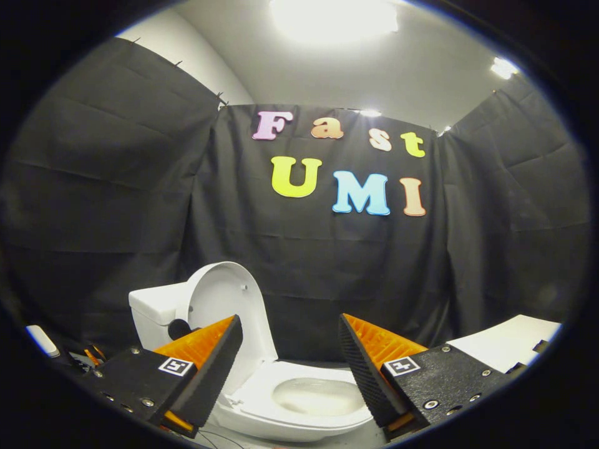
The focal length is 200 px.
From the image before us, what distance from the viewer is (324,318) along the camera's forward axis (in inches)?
44.88

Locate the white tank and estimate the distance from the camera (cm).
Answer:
[156, 312], 24.7 cm

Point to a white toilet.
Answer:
(291, 399)

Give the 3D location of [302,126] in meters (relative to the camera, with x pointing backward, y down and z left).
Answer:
(-1.384, -0.874, -0.025)

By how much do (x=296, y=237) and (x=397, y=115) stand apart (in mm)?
2112

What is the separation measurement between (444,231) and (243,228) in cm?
129.5

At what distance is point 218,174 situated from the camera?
4.010 feet

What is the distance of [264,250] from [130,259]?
2.731 feet

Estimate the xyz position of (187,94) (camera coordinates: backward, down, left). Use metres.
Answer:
(-0.944, -1.070, 0.787)

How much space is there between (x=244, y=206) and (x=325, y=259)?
2.079 feet

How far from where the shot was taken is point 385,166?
1.255 metres

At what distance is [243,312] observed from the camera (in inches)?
20.98

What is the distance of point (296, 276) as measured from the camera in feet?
3.912

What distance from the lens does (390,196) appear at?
1209mm

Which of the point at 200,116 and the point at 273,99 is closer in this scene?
the point at 200,116

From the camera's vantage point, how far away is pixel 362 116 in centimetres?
135.8

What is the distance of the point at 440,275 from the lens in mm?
1009

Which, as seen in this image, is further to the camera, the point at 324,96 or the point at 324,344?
the point at 324,96

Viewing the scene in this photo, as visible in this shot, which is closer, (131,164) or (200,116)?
(131,164)
